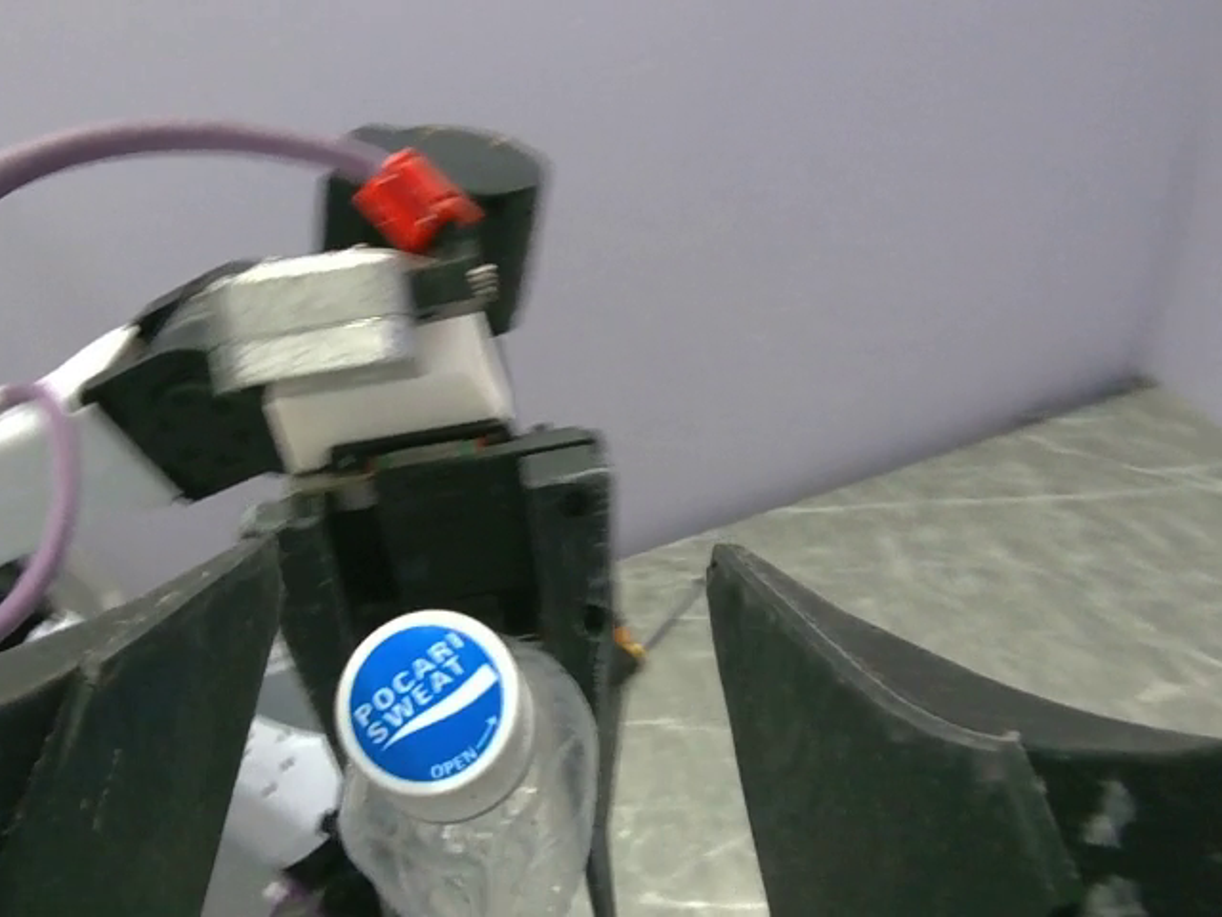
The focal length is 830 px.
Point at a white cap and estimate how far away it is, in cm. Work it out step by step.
Position in the image: (432, 702)
Edges: (366, 640), (513, 787)
Apparent span = √((513 − 366)² + (787 − 640)²) = 208 px
Physical span ≈ 3.4 cm
Distance = focal length × physical span / apparent span = 830 × 3.4 / 208 = 13.6 cm
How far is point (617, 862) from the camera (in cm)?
57.1
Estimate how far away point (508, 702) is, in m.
0.129
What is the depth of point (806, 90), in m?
0.599
